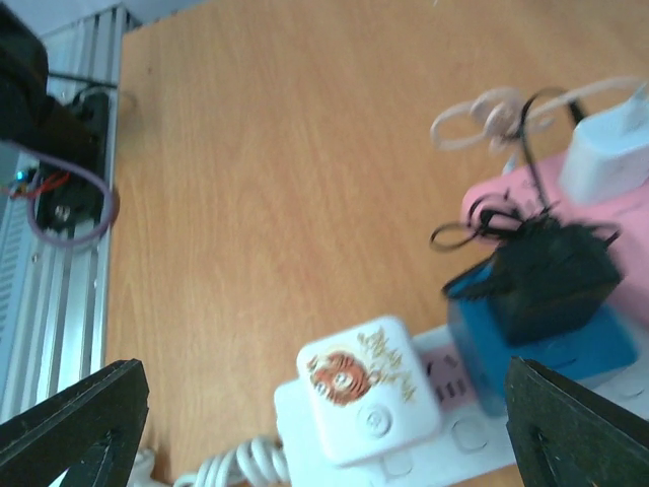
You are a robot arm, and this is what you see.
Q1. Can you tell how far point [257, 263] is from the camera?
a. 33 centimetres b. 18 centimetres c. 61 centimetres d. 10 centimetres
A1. a

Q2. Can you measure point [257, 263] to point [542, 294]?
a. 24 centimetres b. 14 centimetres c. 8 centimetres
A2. a

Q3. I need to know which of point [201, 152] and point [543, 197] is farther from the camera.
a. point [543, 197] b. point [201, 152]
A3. b

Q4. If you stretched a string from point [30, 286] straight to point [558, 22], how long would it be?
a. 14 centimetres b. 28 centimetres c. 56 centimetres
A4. c

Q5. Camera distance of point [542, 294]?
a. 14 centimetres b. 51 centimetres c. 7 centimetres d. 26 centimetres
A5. a

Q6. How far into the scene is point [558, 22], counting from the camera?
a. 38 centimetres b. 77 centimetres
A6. a

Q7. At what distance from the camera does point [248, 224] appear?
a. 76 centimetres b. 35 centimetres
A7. b

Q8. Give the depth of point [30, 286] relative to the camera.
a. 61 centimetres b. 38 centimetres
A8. b

